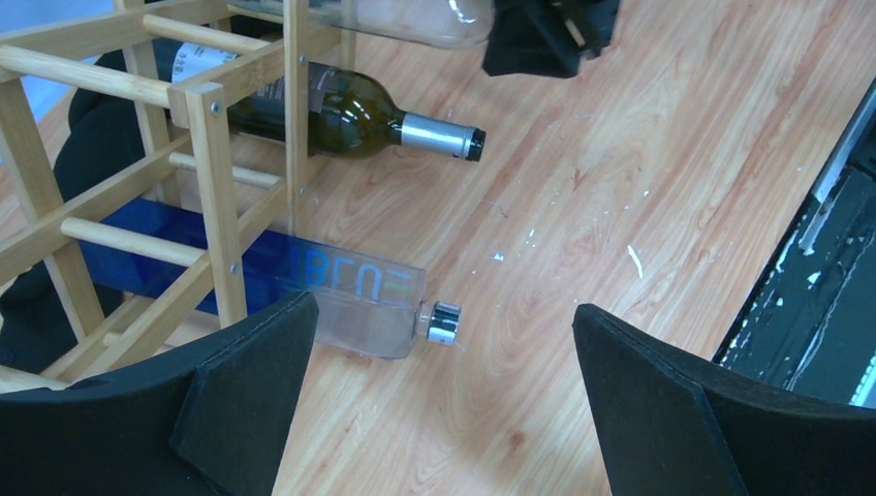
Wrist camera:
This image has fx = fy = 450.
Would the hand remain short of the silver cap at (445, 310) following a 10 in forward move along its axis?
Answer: No.
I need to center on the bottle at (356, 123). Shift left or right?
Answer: left
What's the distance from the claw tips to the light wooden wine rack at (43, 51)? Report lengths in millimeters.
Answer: Estimated at 273 mm.
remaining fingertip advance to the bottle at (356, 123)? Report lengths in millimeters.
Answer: Looks like 228 mm.
